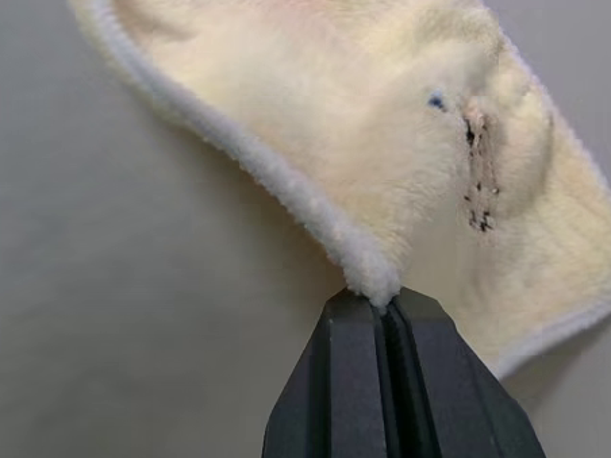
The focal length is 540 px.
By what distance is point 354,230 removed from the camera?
9.7 centimetres

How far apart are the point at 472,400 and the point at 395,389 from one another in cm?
1.1

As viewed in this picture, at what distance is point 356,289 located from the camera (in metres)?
0.09

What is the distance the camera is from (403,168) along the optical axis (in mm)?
116

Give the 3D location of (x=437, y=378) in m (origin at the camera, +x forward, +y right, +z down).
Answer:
(0.067, 0.017, 0.019)

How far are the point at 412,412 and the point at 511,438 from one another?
12 millimetres

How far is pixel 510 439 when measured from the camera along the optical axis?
0.201ft

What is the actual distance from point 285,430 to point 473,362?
0.086 ft

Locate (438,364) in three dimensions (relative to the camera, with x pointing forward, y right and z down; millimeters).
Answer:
(69, 17, 18)

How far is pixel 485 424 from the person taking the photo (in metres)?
0.06

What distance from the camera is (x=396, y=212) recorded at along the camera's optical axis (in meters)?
0.11

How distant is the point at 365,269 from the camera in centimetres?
8.9

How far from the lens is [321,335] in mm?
75

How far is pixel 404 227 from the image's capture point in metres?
0.11

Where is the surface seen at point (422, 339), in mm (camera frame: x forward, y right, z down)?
(72, 16, 15)
